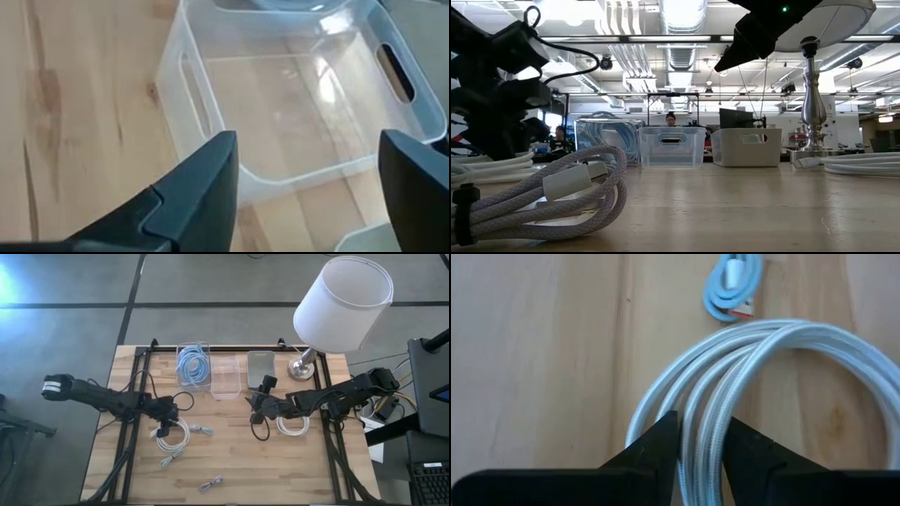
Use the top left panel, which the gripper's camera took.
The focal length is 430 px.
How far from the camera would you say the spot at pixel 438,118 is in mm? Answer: 314 millimeters
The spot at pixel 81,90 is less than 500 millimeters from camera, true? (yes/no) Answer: yes
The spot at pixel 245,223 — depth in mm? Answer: 301 millimeters
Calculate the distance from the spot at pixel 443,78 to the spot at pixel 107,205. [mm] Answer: 2141 millimeters
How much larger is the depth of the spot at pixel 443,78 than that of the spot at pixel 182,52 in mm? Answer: 1764 millimeters
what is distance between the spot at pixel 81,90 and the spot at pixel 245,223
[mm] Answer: 142 millimeters
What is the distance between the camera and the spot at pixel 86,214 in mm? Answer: 264 millimeters
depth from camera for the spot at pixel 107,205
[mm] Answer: 271 millimeters
